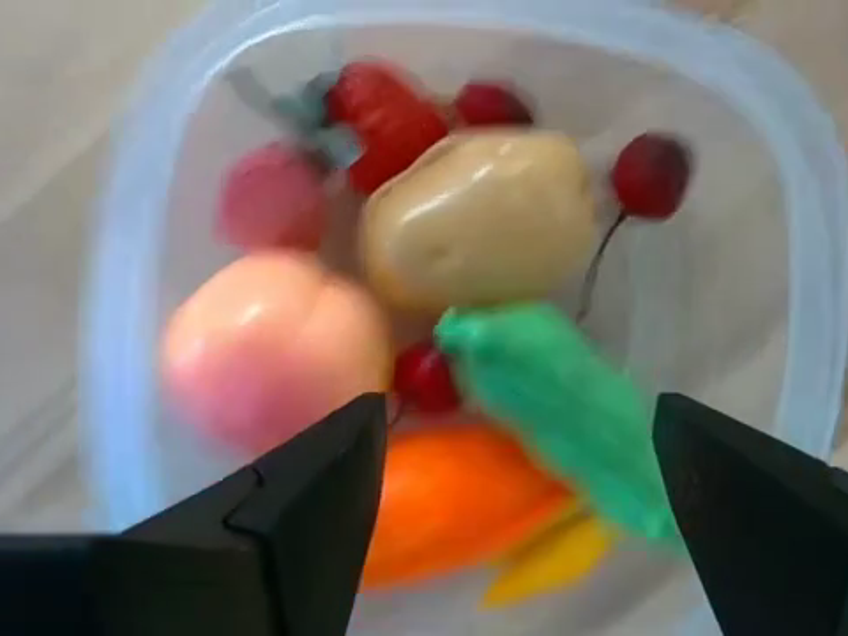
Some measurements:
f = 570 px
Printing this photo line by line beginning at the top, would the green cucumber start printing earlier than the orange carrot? yes
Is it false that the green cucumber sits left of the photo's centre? yes
